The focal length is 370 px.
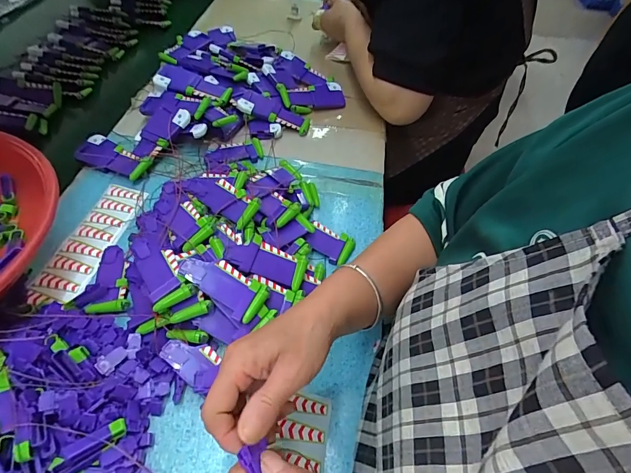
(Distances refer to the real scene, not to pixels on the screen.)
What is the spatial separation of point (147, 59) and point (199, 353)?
672mm

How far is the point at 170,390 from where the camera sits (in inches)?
14.08

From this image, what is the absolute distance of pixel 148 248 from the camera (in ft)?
1.318

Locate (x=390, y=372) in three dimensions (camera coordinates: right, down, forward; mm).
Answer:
(56, 101, 278)

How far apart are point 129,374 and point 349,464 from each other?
21.7 centimetres

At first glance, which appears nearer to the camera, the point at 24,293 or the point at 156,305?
the point at 156,305

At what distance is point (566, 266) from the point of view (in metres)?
0.199

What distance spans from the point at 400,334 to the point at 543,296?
0.106 meters

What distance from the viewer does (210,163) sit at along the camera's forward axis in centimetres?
55.8

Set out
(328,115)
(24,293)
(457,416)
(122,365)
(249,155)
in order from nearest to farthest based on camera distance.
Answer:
1. (457,416)
2. (122,365)
3. (24,293)
4. (249,155)
5. (328,115)

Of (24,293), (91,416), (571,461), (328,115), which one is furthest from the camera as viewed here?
(328,115)

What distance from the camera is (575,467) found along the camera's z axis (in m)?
0.142

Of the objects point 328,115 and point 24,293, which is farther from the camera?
point 328,115

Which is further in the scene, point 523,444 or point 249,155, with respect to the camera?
point 249,155

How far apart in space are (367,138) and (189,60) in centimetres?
35.0

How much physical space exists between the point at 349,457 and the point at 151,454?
0.176 meters

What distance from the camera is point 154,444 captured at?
33.5 cm

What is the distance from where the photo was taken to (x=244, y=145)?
59.3cm

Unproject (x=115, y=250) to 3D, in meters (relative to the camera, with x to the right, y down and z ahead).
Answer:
(-0.241, 0.017, 0.449)

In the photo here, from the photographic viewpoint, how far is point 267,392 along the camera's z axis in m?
0.255

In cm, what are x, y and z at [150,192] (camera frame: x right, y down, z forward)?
(-23.0, -6.1, 52.1)

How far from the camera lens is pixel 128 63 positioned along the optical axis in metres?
0.765

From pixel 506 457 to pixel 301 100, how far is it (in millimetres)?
611
